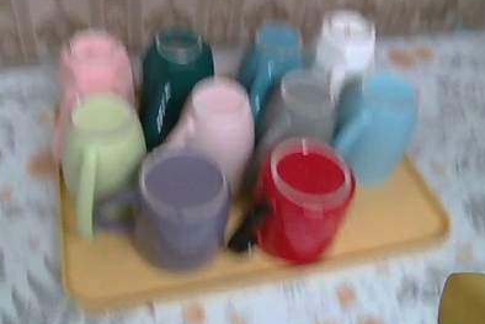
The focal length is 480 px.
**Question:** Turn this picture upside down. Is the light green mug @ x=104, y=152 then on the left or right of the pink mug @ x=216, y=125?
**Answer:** right

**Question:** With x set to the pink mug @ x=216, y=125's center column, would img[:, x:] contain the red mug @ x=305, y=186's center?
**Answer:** yes

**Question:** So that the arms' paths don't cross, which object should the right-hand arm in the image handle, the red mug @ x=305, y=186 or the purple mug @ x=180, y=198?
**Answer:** the red mug

